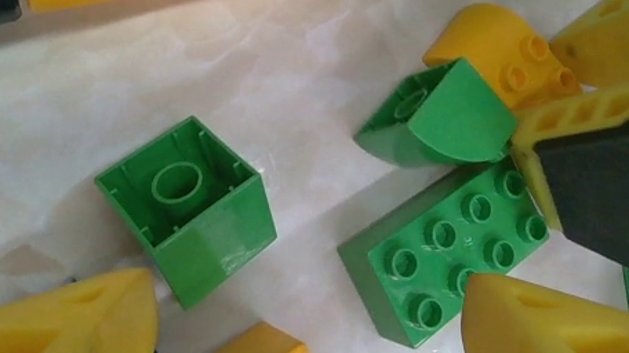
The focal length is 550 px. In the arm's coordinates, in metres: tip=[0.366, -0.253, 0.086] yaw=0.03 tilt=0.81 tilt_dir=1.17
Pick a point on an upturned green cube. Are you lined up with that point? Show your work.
Upturned green cube: pixel (188, 228)
Where the gripper would land if lowered straight down: (226, 281)
Offset right in the image ≈ -0.014 m
Offset up in the image ≈ 0.013 m
Image right, in the arm's axes = (cos(yaw), sin(yaw)) = (cos(0.03), sin(0.03)) = (1.000, 0.030)
Image up, in the arm's axes = (-sin(yaw), cos(yaw)) = (-0.030, 1.000)
Move = offset right × image right + offset up × image up = -0.014 × (1.000, 0.030) + 0.013 × (-0.030, 1.000) = (-0.014, 0.013) m
Target = tip + move = (0.366, -0.253) + (-0.014, 0.013) = (0.352, -0.240) m
Length of the move = √((-0.014)² + 0.013²) = 0.019 m
Lined up (within 0.02 m)? 0.019 < 0.02, so yes
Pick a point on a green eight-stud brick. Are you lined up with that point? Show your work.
Green eight-stud brick: pixel (446, 255)
Where the gripper would land if lowered straight down: (226, 281)
Offset right in the image ≈ 0.066 m
Offset up in the image ≈ 0.007 m
Image right, in the arm's axes = (cos(yaw), sin(yaw)) = (cos(0.03), sin(0.03)) = (1.000, 0.030)
Image up, in the arm's axes = (-sin(yaw), cos(yaw)) = (-0.030, 1.000)
Move = offset right × image right + offset up × image up = 0.066 × (1.000, 0.030) + 0.007 × (-0.030, 1.000) = (0.066, 0.009) m
Target = tip + move = (0.366, -0.253) + (0.066, 0.009) = (0.432, -0.244) m
Length of the move = √(0.066² + 0.009²) = 0.067 m
Lined up (within 0.02 m)? 0.067 ≥ 0.02, so no
